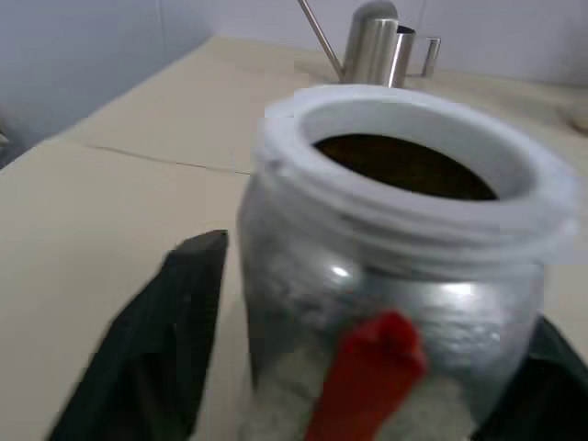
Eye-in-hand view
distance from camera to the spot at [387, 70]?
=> 0.437 m
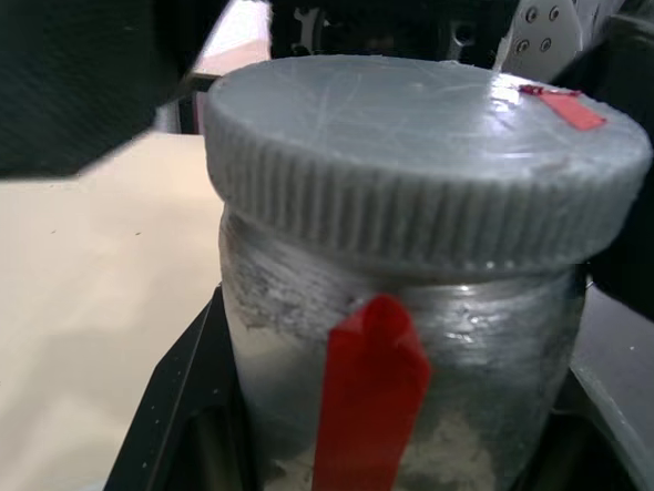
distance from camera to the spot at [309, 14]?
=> 0.096 m
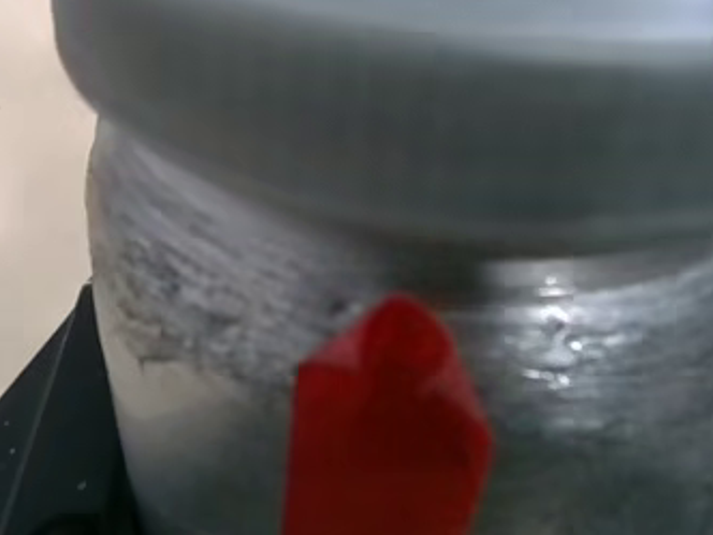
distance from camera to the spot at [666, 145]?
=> 0.059 m
